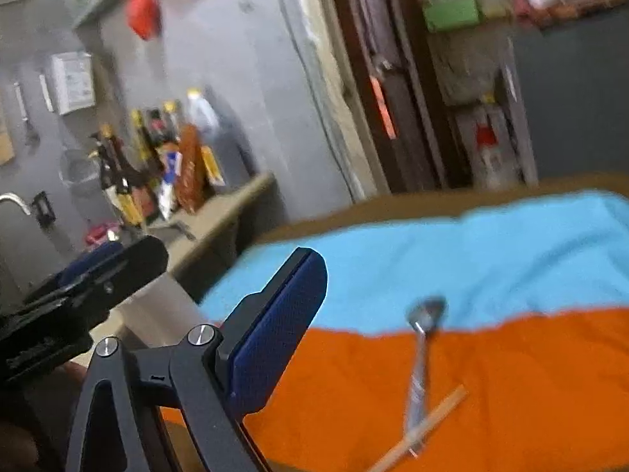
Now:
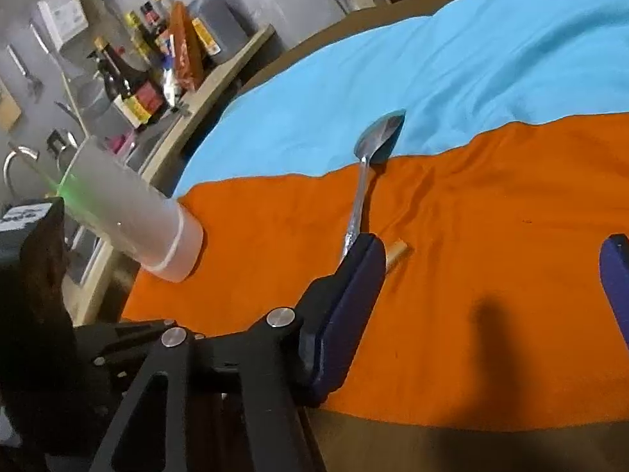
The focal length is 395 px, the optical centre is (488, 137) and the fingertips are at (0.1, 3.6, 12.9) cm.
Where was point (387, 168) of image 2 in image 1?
[435, 336]
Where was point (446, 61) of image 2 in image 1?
[476, 261]
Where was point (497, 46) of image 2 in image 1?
[515, 254]
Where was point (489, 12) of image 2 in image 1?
[507, 226]
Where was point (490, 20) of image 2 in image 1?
[509, 232]
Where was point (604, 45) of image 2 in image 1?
[591, 260]
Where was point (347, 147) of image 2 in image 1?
[397, 315]
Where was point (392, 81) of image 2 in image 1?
[429, 268]
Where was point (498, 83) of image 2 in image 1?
[518, 282]
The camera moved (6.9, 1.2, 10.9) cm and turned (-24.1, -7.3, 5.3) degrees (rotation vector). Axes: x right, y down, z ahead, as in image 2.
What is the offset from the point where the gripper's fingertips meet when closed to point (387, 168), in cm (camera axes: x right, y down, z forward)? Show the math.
In image 1: (435, 336)
Lens distortion: noticeable, but triangulation still works here
Corrected for the turn = (435, 336) rotated by (24.1, 7.3, -5.3) degrees = (498, 156)
Shift in x = 498 − 387 = 111 px
Pixels from centre = 498 − 488 = 10 px
Depth = (focal length × move right − pixels from centre × move ahead) / shift = (395 × 6.9 − 10 × 10.9) / 111 = (2725.5 − 109) / 111 = 2616.5 / 111 = 23.6 cm
Right of the camera ≈ -6.2 cm
Down from the camera ≈ 1.9 cm
From the fingertips = (right, down, depth) − fingertips = (-6.2, 1.9, 23.6) − (0.1, 3.6, 12.9) = (-6.3, -1.7, 10.7) cm
Is that point where the fingertips would close? no
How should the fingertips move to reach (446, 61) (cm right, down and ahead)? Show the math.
In image 1: (476, 261)
Lens distortion: small
Corrected for the turn = (476, 261) rotated by (24.1, 7.3, -5.3) degrees = (530, 89)
Shift in x = 530 − 446 = 84 px
Pixels from centre = 530 − 488 = 42 px
Depth = (focal length × move right − pixels from centre × move ahead) / shift = (395 × 6.9 − 42 × 10.9) / 84 = (2725.5 − 457.8) / 84 = 2267.7 / 84 = 27.0 cm
Right of the camera = (x − centre x) × depth / focal length = (446 − 488) × 27.0 / 395 = -2.9 cm
Down from the camera = (y − centre y) × depth / focal length = (61 − 137) × 27.0 / 395 = -5.2 cm
From the fingertips = (right, down, depth) − fingertips = (-2.9, -5.2, 27.0) − (0.1, 3.6, 12.9) = (-3.0, -8.8, 14.1) cm
Is that point where the fingertips would close? no
